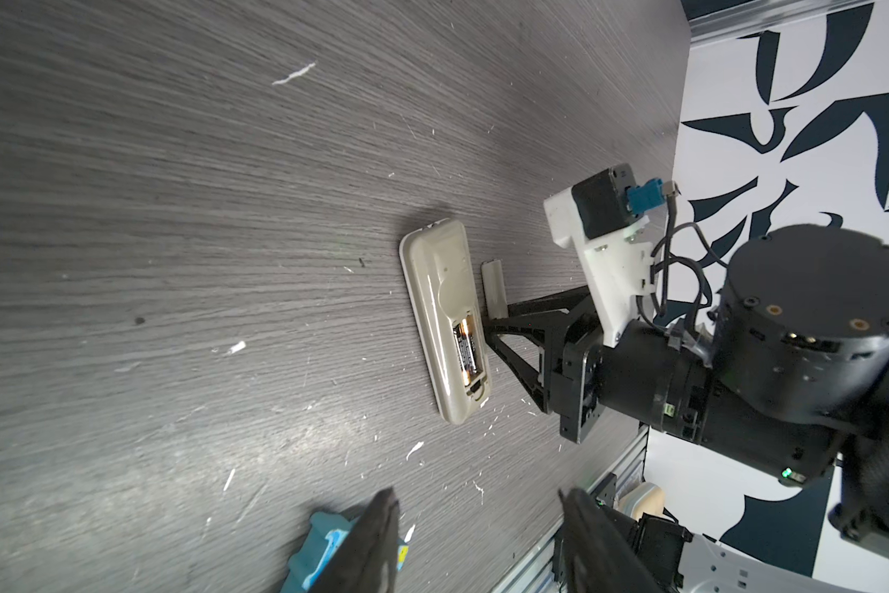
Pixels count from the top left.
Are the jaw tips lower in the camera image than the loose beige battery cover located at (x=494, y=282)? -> yes
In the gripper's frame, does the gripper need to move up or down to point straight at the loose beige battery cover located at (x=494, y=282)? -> down
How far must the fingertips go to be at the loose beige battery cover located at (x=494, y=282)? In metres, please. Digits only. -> 0.211
